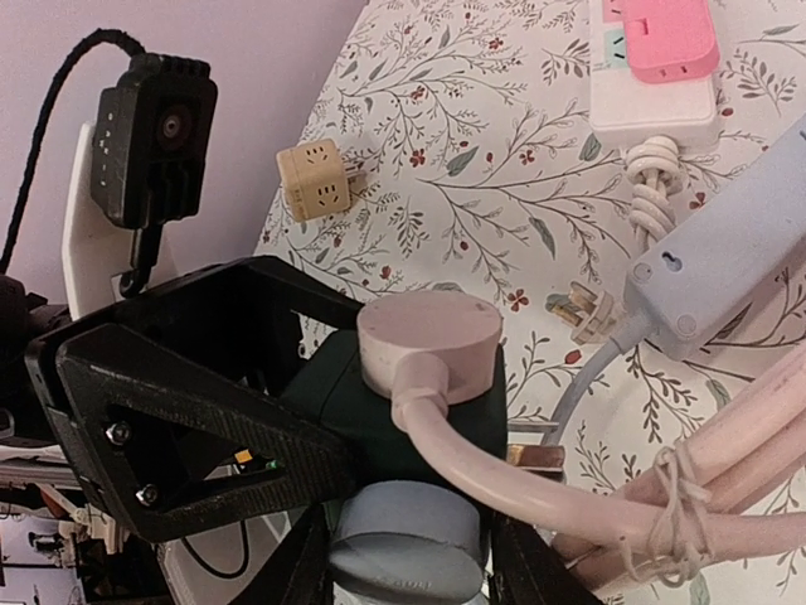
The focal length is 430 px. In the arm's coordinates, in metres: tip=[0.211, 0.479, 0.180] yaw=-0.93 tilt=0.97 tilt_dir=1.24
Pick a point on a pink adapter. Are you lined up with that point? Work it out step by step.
Pink adapter: at (670, 34)
Where the gripper would land if lowered straight down: (410, 522)
Offset right in the picture ≈ 0.105 m
Offset up in the picture ≈ 0.213 m
Picture right, in the arm's axes = (cos(yaw), sin(yaw)) = (cos(-0.93), sin(-0.93)) = (0.598, -0.802)
Picture up, in the arm's axes = (-sin(yaw), cos(yaw)) = (0.802, 0.598)
Move = offset right × picture right + offset up × picture up = 0.105 × (0.598, -0.802) + 0.213 × (0.802, 0.598) = (0.234, 0.043) m
New position = tip + move = (0.211, 0.479) + (0.234, 0.043) = (0.445, 0.522) m
Length of the move = √(0.234² + 0.043²) = 0.238 m
Lined up (within 0.02 m)? 0.238 ≥ 0.02, so no
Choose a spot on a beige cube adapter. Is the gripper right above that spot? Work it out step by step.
Beige cube adapter: at (311, 167)
Where the gripper would land if lowered straight down: (410, 522)
Offset right in the picture ≈ -0.196 m
Offset up in the picture ≈ 0.252 m
Picture right, in the arm's axes = (cos(yaw), sin(yaw)) = (cos(-0.93), sin(-0.93)) = (0.598, -0.802)
Picture up, in the arm's axes = (-sin(yaw), cos(yaw)) = (0.802, 0.598)
Move = offset right × picture right + offset up × picture up = -0.196 × (0.598, -0.802) + 0.252 × (0.802, 0.598) = (0.085, 0.308) m
New position = tip + move = (0.211, 0.479) + (0.085, 0.308) = (0.296, 0.787) m
Length of the move = √(0.085² + 0.308²) = 0.320 m
Lined up (within 0.02 m)? 0.320 ≥ 0.02, so no
